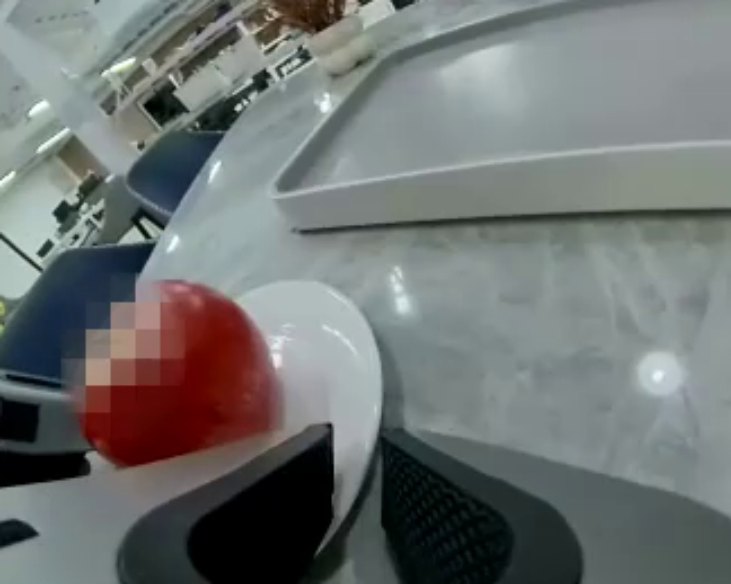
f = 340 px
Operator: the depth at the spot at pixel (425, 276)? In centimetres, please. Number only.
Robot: 16.0
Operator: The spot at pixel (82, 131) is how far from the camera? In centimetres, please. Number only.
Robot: 202.6
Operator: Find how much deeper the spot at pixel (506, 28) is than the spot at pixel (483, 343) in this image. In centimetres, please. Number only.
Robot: 13.3
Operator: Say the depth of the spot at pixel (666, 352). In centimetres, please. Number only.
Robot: 8.9
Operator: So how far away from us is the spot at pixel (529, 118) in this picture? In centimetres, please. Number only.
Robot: 17.8
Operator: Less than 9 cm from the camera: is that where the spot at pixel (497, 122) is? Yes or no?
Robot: No
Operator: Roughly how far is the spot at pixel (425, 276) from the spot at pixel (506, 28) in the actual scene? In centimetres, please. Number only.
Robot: 28.4
